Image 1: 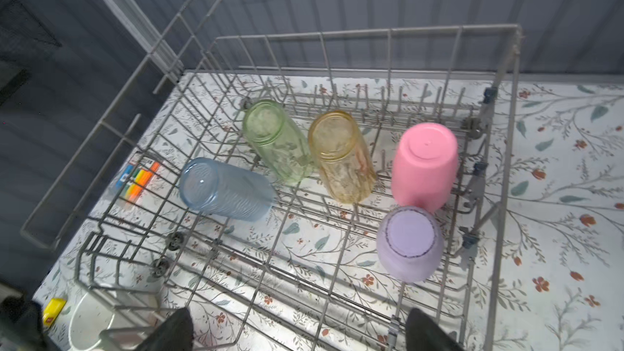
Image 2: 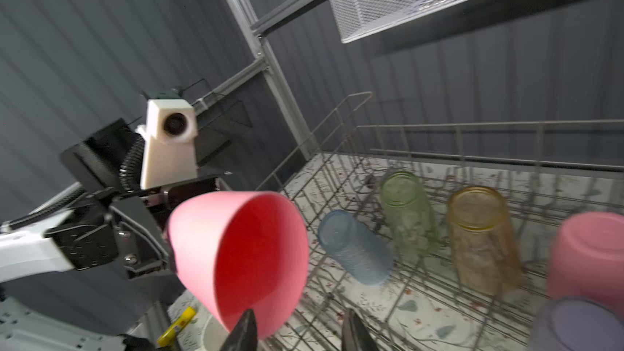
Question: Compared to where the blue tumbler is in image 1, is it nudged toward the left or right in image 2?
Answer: right

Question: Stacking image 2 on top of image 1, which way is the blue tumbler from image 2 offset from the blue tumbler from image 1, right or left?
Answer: right

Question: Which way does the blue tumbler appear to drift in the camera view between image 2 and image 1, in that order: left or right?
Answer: left

